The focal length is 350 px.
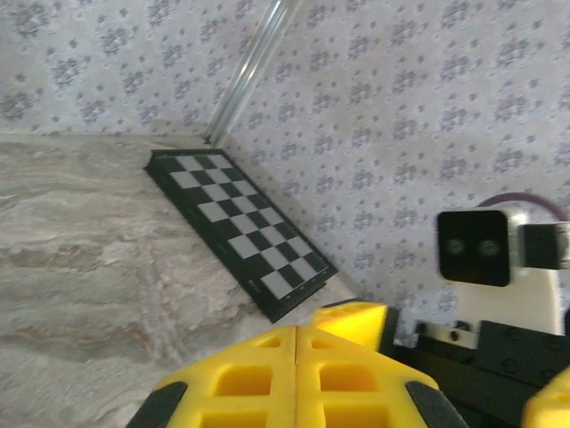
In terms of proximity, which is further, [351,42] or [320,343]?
[351,42]

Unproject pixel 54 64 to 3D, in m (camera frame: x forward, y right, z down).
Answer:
(0.509, -0.346, -0.221)

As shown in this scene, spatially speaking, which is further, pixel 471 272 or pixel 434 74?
pixel 434 74

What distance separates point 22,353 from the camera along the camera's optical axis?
32.2 cm

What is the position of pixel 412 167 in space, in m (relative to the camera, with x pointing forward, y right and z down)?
(0.673, 0.238, -0.091)

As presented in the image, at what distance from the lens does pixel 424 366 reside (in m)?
0.195

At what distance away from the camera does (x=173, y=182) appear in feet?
1.911

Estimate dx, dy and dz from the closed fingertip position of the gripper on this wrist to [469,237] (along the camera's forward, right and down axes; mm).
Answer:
(99, 98, -22)

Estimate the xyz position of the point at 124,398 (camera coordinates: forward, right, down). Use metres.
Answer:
(0.341, -0.163, 0.181)

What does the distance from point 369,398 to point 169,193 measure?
58.0cm

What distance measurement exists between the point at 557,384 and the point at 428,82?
628mm

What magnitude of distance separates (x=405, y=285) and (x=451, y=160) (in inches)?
10.44

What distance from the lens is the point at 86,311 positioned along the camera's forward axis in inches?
15.06

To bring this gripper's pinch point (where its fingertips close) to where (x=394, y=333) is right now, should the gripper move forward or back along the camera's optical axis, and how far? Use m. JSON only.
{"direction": "forward", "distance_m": 0.115}

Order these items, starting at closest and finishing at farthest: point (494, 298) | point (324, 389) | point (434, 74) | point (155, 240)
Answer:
point (324, 389) < point (494, 298) < point (155, 240) < point (434, 74)

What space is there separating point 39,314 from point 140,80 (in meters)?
0.448

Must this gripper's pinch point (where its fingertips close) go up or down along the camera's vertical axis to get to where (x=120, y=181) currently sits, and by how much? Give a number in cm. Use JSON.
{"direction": "up", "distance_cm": 8.9}

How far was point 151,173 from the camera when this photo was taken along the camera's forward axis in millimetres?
611

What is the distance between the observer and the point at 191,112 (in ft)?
2.605

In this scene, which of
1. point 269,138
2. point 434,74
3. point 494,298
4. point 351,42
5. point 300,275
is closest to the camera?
point 494,298

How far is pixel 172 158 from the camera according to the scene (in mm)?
622

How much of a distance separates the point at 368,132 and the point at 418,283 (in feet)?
1.057

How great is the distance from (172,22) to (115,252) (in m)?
0.408

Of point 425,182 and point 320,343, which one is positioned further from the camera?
point 425,182

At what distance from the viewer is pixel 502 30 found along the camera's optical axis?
0.567 m

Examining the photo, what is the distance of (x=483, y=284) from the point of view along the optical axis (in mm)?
187

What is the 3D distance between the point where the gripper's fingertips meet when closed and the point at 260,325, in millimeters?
434
